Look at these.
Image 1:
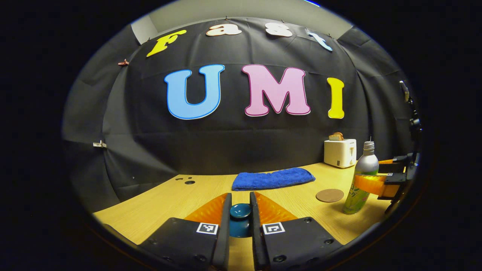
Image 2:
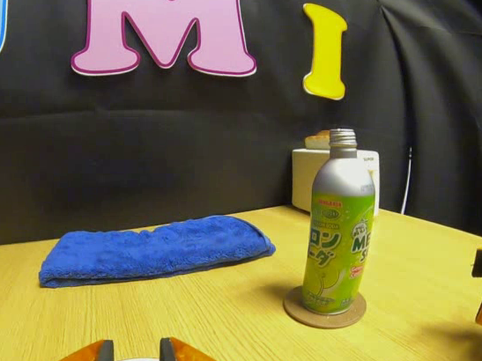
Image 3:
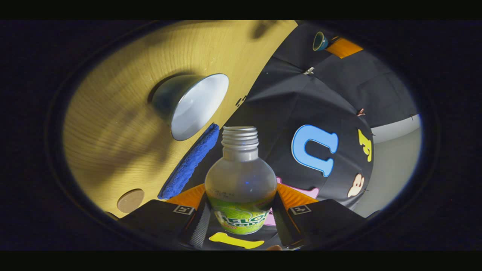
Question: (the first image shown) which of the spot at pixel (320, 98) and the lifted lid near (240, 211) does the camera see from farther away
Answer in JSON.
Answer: {"answer": "spot at pixel (320, 98)"}

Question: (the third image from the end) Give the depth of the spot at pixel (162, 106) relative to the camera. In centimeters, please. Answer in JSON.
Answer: {"answer_cm": 52}

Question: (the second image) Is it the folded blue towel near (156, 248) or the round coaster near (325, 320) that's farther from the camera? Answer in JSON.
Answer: {"answer": "folded blue towel"}

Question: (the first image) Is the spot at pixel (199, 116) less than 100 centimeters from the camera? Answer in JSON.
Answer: {"answer": true}

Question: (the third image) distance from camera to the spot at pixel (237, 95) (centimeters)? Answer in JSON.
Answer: {"answer_cm": 42}

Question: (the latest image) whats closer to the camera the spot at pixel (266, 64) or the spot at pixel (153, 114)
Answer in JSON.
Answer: {"answer": "spot at pixel (153, 114)"}

